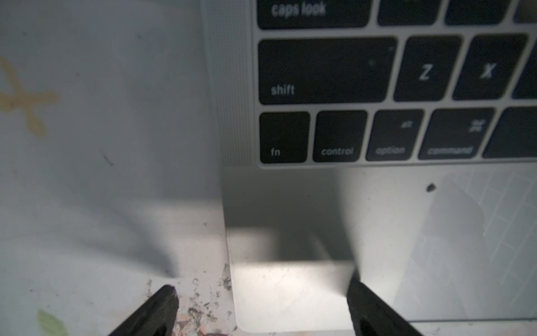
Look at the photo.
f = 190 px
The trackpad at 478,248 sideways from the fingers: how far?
9.8 cm right
